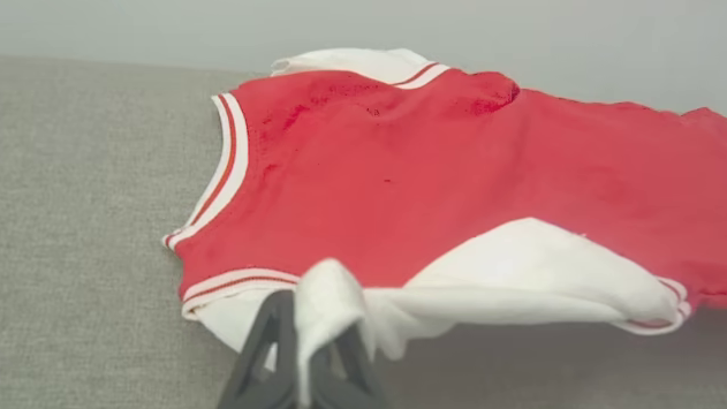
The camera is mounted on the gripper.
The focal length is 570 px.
Which one is more distant from the lens: the point at (136, 252) or the point at (459, 227)? point at (459, 227)
What depth would a depth sensor at the camera report for the point at (334, 161), in centimetres? 33.2
depth of the point at (361, 105)
In centimetres, please. 38.5
I'd like the distance from the camera to the point at (590, 220). In centimetres, please. 33.8
How far from the camera would you say the point at (578, 121) is, in centimetres? 44.9
depth from camera for the point at (401, 115)
In centimetres, please. 37.7
